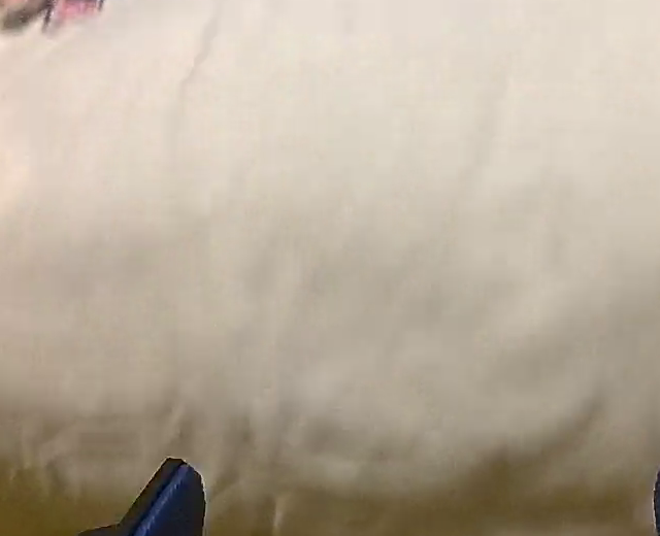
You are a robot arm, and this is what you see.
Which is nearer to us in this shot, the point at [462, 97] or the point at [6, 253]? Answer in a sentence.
The closer one is the point at [462, 97].
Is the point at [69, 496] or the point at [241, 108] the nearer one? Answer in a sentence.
The point at [241, 108] is closer.
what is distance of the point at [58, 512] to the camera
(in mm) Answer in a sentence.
Its depth is about 219 mm.
